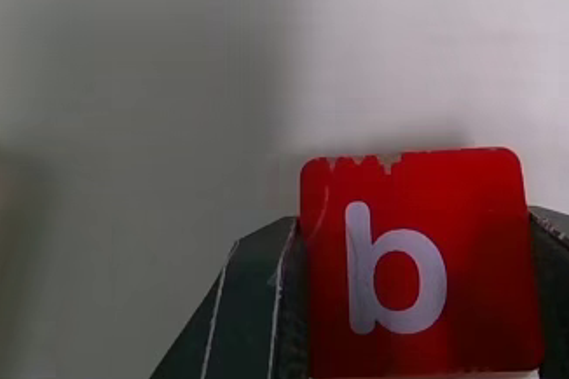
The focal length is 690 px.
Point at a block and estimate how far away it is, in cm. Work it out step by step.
Position in the image: (423, 282)
Edge pixels: (413, 152), (427, 377)
Size in pixels = √((427 - 413)² + (377 - 152)²) = 225 px
Physical size ≈ 3.1 cm
Distance from the camera = focal length · physical size / size in pixels = 690 · 3.1 / 225 = 9.5 cm
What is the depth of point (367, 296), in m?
0.093
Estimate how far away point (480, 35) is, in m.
0.129
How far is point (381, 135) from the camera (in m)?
0.124
